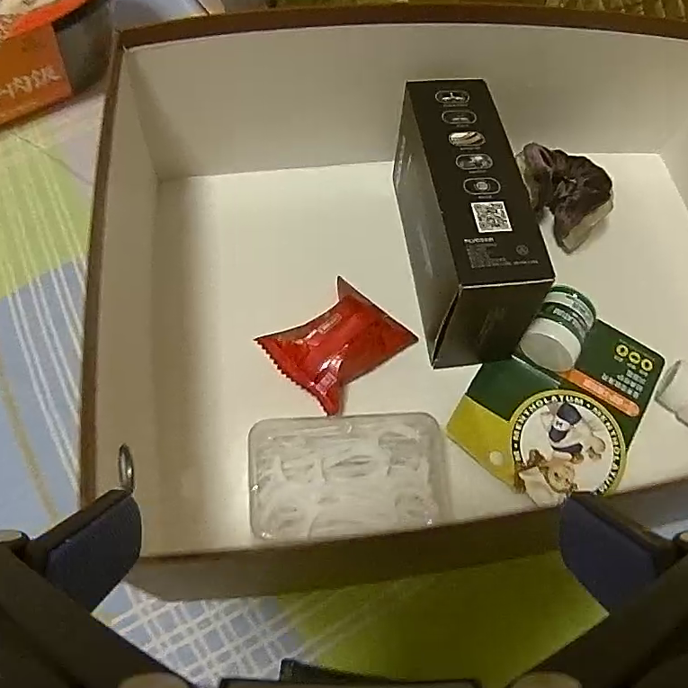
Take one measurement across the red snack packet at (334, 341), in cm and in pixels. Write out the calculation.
Actual size ≈ 5.6 cm
Opposite edges: (291, 381), (375, 304)
Size in the image = sqrt((375 - 291)^2 + (381 - 304)^2) = 114 px
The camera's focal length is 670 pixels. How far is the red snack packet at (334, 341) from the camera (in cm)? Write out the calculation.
Distance from the camera = focal length * actual size / size in the image = 670 * 5.6 / 114 = 32.9 cm
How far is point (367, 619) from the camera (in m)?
0.279
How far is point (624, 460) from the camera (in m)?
0.312
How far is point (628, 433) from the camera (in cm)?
31.9
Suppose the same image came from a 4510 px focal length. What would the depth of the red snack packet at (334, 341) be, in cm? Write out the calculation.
Distance from the camera = focal length * actual size / size in the image = 4510 * 5.6 / 114 = 221.5 cm
